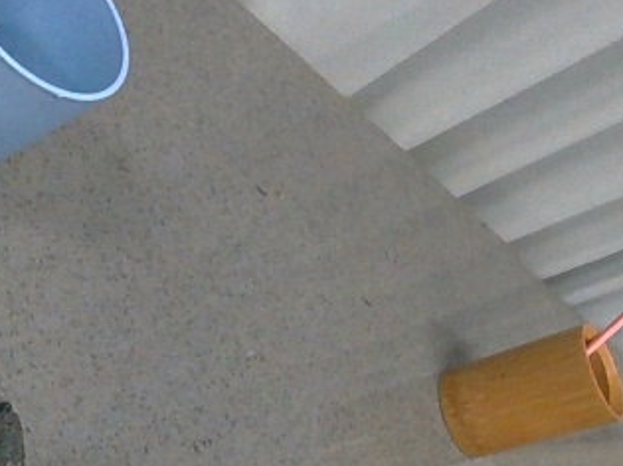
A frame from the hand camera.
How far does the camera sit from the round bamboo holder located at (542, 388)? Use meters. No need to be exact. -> 0.60 meters
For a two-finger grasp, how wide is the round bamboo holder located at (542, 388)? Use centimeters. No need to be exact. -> 7 centimeters
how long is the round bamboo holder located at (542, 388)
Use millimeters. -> 143 millimeters
